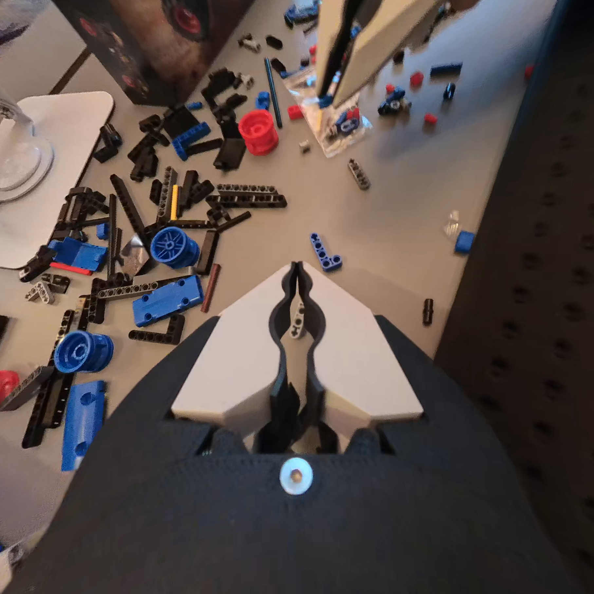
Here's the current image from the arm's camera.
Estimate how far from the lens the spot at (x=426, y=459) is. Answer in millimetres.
about 56 millimetres
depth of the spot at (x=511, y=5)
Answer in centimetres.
about 22.4 centimetres
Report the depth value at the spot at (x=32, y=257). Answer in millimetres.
about 248 millimetres
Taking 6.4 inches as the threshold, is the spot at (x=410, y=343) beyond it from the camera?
nope
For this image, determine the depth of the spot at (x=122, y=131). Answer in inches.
about 11.2 inches
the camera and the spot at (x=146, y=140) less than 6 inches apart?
nope
